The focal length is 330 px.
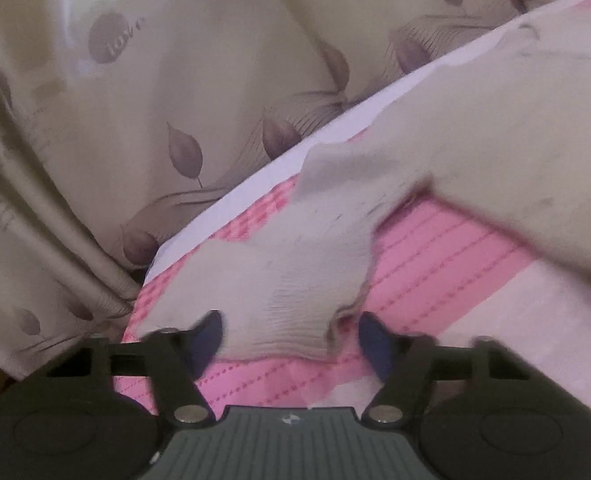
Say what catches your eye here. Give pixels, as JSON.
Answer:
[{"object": "ribbed sleeve cuff", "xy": [294, 316]}]

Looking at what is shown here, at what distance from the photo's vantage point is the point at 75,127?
0.37m

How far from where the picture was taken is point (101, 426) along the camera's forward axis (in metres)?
0.05

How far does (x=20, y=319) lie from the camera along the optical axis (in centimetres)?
49.2

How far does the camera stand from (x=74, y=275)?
0.44m

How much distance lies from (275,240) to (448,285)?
13.7 centimetres

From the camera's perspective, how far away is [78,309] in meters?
0.47

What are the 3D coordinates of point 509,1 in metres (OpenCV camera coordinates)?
(0.370, -0.408, 0.359)

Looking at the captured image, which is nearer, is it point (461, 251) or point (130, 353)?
point (130, 353)

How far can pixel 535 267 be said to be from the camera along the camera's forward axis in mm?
99

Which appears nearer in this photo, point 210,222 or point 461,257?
point 461,257

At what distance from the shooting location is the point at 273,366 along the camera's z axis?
0.492ft

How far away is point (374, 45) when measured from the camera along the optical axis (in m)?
0.40

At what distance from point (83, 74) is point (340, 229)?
1.367 feet

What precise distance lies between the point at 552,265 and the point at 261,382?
0.442 feet

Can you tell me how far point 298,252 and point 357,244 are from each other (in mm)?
44

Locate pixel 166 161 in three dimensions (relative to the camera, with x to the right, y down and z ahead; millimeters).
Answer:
(-188, -115, 449)

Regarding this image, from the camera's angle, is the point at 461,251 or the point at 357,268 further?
the point at 357,268
